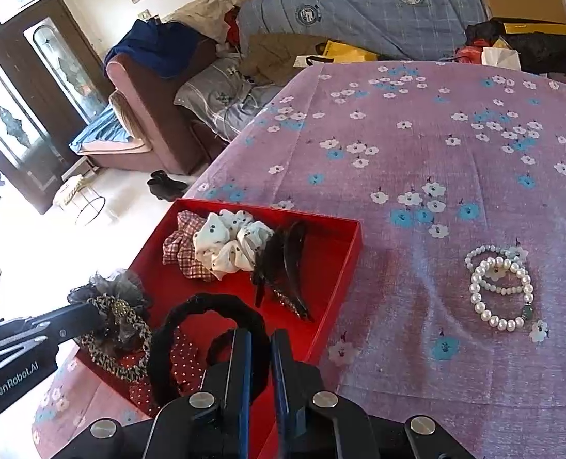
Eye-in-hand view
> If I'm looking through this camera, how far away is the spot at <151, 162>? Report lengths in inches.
I'd say 82.6in.
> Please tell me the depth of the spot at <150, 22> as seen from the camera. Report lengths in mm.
Somewhere near 1401mm.
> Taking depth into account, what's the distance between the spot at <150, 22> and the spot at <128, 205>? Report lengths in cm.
My estimate is 128.5cm.
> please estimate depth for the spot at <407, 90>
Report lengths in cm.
About 49.9cm.
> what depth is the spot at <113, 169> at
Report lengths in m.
2.617m or so.
